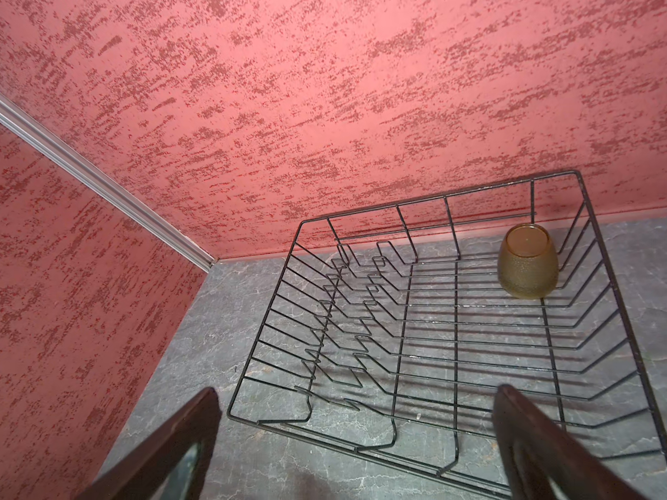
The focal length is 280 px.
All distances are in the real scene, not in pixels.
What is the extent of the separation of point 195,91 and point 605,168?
598mm

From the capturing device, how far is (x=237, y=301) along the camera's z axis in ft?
2.374

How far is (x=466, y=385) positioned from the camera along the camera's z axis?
0.369 meters

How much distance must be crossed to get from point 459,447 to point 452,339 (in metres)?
0.126

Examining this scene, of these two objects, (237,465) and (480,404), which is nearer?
(480,404)

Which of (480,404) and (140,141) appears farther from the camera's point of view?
(140,141)

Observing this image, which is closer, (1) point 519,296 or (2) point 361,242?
(1) point 519,296

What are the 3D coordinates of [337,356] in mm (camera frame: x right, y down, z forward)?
(10, 171, 493)

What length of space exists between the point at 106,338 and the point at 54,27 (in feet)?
1.938

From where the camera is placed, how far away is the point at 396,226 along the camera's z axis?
1.854 ft

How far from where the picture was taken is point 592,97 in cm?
29.8

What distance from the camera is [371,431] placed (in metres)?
0.401

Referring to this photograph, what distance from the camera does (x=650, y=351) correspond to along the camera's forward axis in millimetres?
295

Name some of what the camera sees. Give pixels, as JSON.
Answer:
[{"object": "amber glass", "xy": [527, 261]}]

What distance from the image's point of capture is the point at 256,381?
505mm

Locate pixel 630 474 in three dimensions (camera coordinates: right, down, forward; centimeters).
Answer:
(29.1, 20.6, 26.0)

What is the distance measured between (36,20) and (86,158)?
306 mm

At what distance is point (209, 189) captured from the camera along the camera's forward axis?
0.636 m
